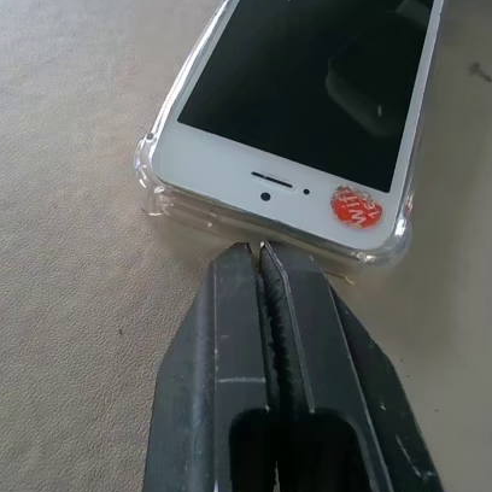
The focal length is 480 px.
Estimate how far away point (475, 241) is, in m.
0.115
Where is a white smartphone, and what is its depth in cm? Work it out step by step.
Location: (288, 126)
Opposite edges: (192, 54), (421, 97)
Size in the image = √((421 − 192)² + (97 − 54)²) = 233 px
Actual size ≈ 5.9 cm
Distance = focal length × actual size / size in the image = 480 × 5.9 / 233 = 12.2 cm
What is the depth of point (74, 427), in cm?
8.5
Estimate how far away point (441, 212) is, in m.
0.119
